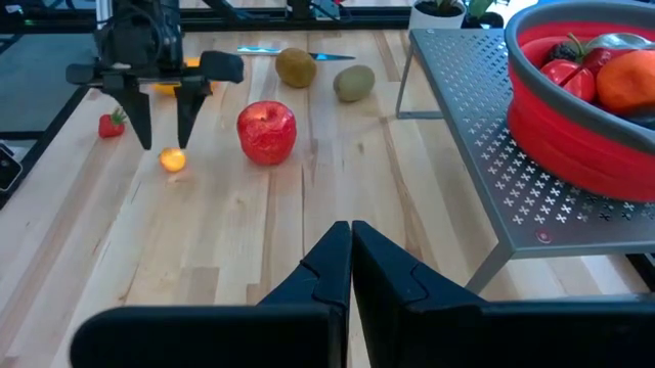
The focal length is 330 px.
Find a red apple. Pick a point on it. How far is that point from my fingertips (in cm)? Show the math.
Where the fingertips would meet: at (358, 239), depth ≈ 10.9 cm
Red apple: at (267, 119), depth ≈ 40.7 cm
Ahead = object depth - fingertip depth = 40.7 - 10.9 = 29.8 cm
Right of the fingertips ≈ -8.1 cm
Down from the fingertips ≈ -9.6 cm
Total distance = √(ahead² + right² + down²) = √(29.8² + (-8.1)² + (-9.6)²) = 32.3 cm
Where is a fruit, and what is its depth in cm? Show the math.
Location: (294, 61)
Opposite edges: (276, 58), (314, 76)
Apparent size = √((314 - 276)² + (76 - 58)²) = 42 px
True size ≈ 7.0 cm
Distance = focal length × true size / apparent size = 330 × 7.0 / 42 = 55.0 cm
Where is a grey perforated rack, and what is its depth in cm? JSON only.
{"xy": [554, 221], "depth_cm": 23.1}
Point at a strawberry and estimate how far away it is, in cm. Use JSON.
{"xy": [113, 122], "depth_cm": 47.7}
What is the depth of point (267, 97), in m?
0.549
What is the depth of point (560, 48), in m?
0.291
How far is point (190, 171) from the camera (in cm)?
44.0
